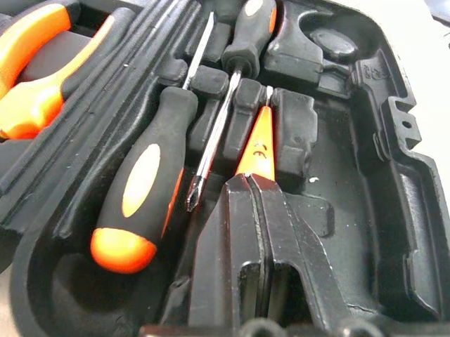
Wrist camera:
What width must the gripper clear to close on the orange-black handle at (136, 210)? Looks like 22 mm.
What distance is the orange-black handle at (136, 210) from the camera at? Roughly 89 mm from the viewpoint.
